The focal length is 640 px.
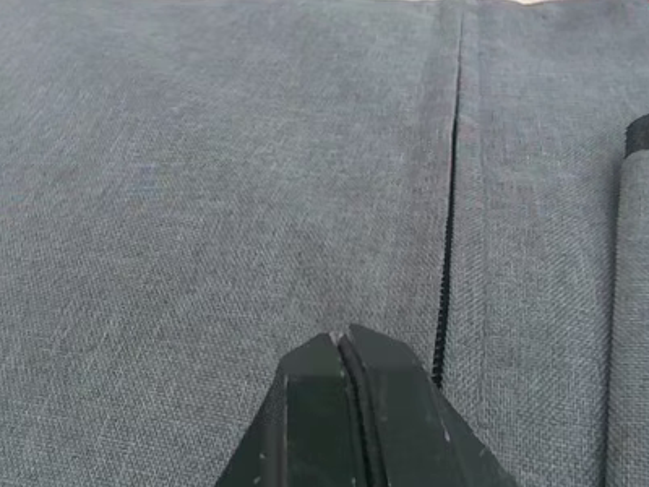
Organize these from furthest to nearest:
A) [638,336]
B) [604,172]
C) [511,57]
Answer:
[511,57] → [604,172] → [638,336]

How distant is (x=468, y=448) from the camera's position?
2.62 inches

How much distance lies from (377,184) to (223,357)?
50mm

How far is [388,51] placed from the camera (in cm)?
18.2

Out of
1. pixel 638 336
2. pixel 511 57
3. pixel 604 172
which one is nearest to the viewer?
pixel 638 336

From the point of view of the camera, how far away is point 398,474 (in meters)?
0.062

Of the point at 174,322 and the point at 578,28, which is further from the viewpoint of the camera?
the point at 578,28

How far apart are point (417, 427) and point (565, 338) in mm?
45

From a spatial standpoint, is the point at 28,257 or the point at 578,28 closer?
the point at 28,257

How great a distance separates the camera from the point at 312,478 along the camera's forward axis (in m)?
0.061

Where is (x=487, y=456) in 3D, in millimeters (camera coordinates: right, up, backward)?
(17, -22, -66)

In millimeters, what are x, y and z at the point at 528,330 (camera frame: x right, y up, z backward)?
(32, -14, -103)

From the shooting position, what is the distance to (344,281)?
0.112m

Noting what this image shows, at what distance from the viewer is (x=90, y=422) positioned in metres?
0.094

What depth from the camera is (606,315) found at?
106 millimetres

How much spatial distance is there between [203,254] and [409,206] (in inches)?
1.59

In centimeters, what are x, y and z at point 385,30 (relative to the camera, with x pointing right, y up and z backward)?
(1.7, 6.2, -19.2)

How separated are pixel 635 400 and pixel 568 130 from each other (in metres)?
0.076

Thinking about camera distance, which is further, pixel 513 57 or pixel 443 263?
pixel 513 57

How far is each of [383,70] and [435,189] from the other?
55 mm

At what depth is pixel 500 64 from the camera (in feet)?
0.578

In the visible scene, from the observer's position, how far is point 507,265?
11.4 centimetres

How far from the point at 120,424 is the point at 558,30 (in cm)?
16.9
